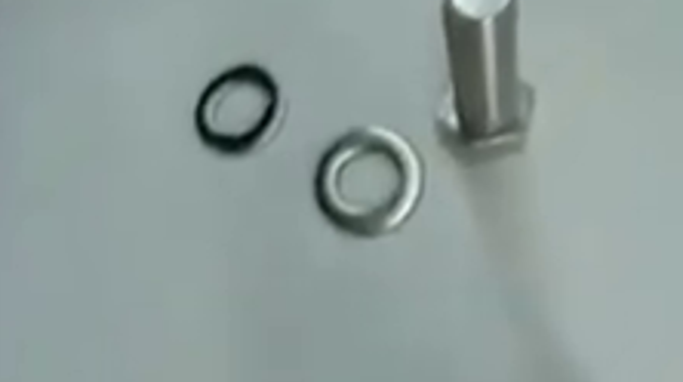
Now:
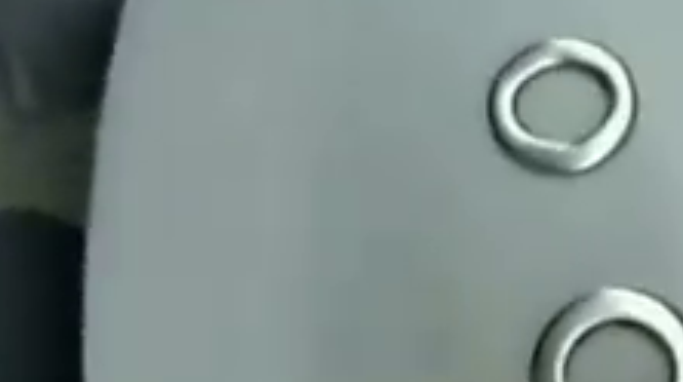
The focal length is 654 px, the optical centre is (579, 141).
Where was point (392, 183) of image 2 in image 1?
[142, 171]
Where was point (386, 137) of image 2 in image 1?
[139, 140]
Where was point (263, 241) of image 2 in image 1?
[67, 216]
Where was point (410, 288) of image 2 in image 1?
[150, 238]
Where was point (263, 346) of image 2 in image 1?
[67, 285]
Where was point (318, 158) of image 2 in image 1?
[100, 158]
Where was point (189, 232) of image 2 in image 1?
[24, 215]
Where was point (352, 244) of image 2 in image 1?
[118, 213]
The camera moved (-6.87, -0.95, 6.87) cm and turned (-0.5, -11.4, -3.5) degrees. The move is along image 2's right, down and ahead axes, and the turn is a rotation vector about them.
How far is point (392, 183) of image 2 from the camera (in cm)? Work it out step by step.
In image 1: (142, 171)
Lens distortion: too large to triangulate
Estimated depth ≈ 15.2 cm
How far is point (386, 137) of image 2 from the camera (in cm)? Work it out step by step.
In image 1: (139, 140)
Lens distortion: too large to triangulate
Estimated depth ≈ 15.7 cm
